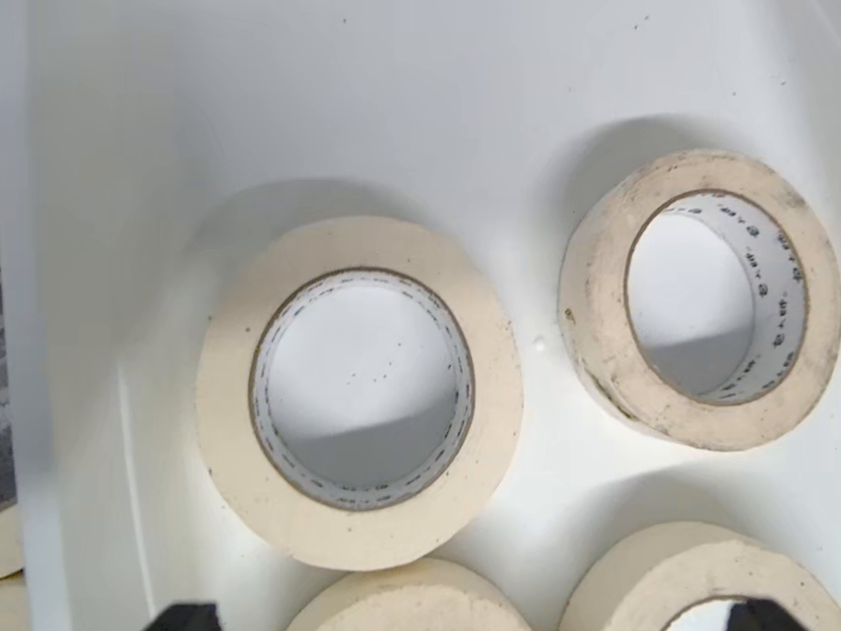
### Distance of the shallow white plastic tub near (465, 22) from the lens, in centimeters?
30.1cm, roughly.

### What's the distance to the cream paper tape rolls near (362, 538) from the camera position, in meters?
Looks like 0.229m.

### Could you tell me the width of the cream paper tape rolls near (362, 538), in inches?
Just about 4.5in.

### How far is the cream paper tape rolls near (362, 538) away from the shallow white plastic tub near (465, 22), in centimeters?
It's about 20.9cm.

